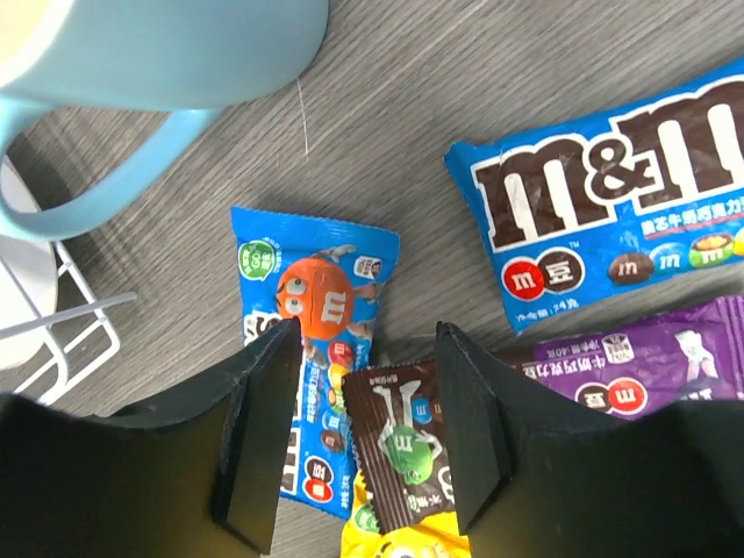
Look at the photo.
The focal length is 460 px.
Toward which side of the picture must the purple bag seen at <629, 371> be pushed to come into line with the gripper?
left
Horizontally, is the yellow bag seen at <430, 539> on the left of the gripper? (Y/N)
N
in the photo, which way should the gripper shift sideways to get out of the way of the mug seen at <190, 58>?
right
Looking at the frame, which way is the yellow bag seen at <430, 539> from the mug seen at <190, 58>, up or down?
down
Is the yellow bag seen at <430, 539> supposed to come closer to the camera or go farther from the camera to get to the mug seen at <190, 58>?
closer
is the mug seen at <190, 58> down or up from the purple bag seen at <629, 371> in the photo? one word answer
up
